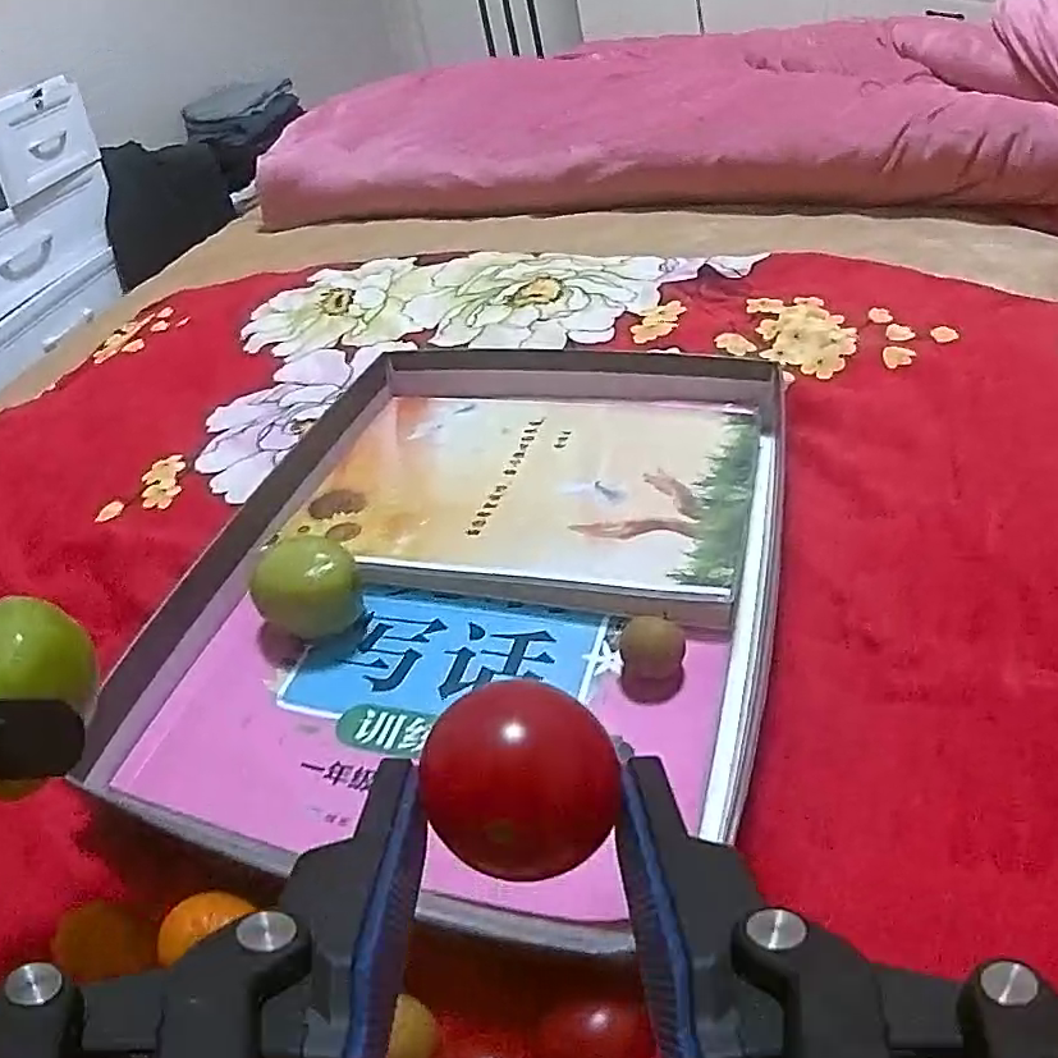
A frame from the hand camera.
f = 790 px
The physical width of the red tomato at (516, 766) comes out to 1.1 inches.
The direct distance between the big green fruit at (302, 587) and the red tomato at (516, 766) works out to 8.0 inches.
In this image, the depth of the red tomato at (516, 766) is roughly 4.2 inches.
